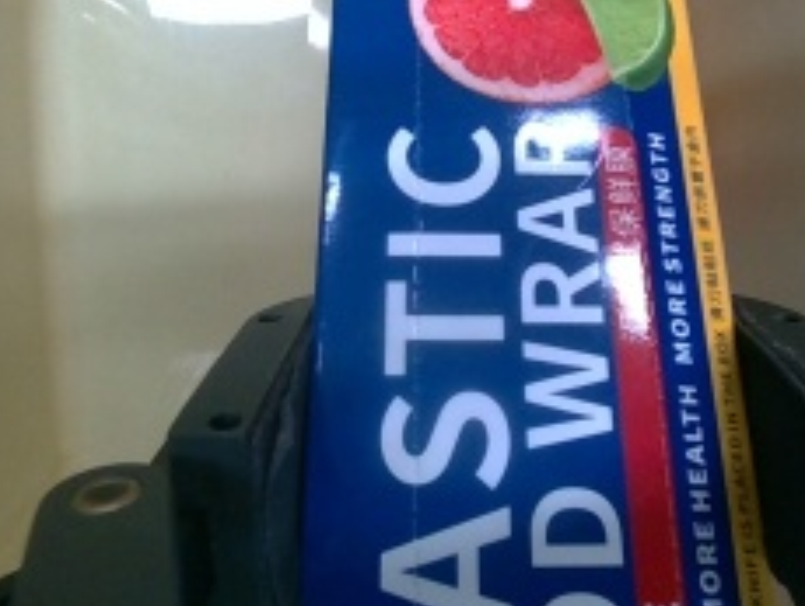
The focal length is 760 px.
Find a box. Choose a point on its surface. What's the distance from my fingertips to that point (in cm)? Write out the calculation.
Where the fingertips would meet: pixel (509, 355), depth ≈ 11.4 cm
Box: pixel (540, 590), depth ≈ 8.0 cm
Forward = object depth − fingertip depth = 8.0 − 11.4 = -3.4 cm
Right of the fingertips ≈ 0.1 cm
Down from the fingertips ≈ 2.3 cm
Distance = √(forward² + right² + down²) = √((-3.4)² + 0.1² + 2.3²) = 4.1 cm
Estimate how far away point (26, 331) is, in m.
0.198
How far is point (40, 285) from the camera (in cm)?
20.8
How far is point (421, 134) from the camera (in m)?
0.094
